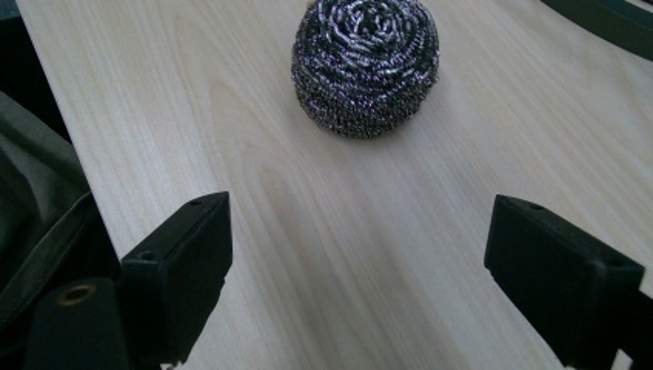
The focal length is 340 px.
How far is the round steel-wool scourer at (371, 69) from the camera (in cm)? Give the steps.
Actual span ≈ 5.8 cm
Endpoints: (291, 69), (436, 69)
Span in the image = 436 − 291 = 145 px
Depth = focal length × actual span / span in the image = 340 × 5.8 / 145 = 13.6 cm
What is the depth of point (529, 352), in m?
0.135
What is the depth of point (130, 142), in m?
0.151
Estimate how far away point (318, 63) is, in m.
0.126
